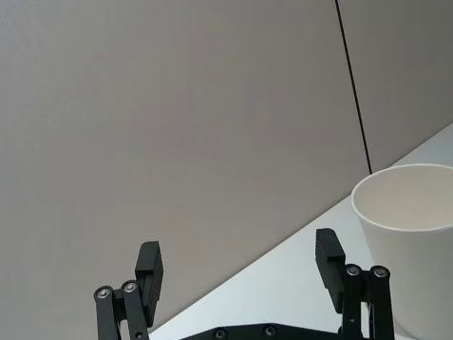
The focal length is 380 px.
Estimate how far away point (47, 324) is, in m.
0.318
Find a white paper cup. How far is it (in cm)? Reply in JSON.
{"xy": [419, 210], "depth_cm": 30.0}
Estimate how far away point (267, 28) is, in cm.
39.9
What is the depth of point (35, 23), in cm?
28.7
